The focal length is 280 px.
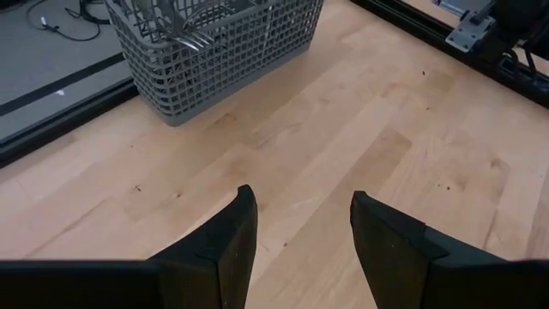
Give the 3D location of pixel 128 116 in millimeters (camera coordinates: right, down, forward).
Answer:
(-205, -56, 381)

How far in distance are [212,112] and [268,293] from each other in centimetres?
25.4

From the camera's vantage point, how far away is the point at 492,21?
20.23 inches

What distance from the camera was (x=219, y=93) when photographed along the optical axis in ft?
1.33

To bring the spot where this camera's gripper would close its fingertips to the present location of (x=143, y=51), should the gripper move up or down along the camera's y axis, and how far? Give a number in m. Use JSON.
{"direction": "up", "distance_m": 0.127}

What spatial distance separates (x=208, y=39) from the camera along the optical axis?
32.0cm

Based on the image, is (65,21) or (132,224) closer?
(132,224)

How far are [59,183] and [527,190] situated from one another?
640 millimetres

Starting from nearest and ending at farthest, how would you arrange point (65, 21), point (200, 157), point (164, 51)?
point (164, 51) < point (200, 157) < point (65, 21)

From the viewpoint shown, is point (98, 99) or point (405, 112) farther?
point (405, 112)

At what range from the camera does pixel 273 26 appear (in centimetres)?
39.6

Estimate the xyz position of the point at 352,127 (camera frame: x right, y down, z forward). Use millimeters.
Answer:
(117, -46, 433)

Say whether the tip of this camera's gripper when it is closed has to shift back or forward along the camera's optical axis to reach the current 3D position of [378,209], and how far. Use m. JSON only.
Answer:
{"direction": "back", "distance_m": 0.023}

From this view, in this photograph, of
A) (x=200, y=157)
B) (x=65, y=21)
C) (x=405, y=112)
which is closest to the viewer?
(x=200, y=157)

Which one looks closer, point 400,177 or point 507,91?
point 400,177

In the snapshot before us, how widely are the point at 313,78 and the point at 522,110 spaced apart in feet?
1.33

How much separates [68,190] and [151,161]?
9.3cm

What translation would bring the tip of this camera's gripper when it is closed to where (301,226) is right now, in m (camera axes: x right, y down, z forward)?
(0.020, 0.064, 0.224)

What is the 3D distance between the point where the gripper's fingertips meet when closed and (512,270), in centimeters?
7.4

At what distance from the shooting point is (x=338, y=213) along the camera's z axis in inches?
13.81

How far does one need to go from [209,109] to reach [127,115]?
0.367 feet

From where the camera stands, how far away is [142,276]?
0.04 meters

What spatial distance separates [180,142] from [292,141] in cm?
15.4

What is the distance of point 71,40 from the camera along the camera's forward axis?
1.55 m

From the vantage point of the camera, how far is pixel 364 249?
0.09m

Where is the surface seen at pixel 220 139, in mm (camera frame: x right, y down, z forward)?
(-78, -24, 384)

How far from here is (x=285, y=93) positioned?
0.45 m
